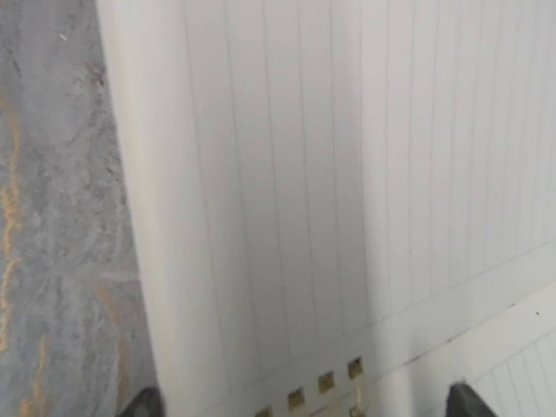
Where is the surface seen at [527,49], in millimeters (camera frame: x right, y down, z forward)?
(77, -46, 124)

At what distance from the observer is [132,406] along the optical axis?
8.9 cm

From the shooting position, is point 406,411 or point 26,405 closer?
point 26,405

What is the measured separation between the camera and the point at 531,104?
13.1 cm

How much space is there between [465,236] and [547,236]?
4.5 cm

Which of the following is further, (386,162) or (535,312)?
(535,312)

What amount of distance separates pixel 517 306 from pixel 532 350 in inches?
0.65

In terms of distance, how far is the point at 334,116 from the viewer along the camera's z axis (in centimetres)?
10.4

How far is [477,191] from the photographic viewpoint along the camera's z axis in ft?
0.42

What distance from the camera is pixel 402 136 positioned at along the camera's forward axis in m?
0.11

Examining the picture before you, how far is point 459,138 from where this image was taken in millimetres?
120

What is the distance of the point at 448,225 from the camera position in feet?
0.41

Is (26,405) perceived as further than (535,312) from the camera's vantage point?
No

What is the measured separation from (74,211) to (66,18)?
50 millimetres

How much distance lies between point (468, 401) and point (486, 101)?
0.08m

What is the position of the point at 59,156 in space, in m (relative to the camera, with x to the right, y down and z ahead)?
(-0.055, -0.013, 0.115)

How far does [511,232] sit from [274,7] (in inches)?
4.06

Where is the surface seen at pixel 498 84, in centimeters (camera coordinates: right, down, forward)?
(6.6, -3.5, 12.2)

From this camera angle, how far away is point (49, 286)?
0.11m

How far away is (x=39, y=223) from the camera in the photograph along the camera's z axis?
111mm
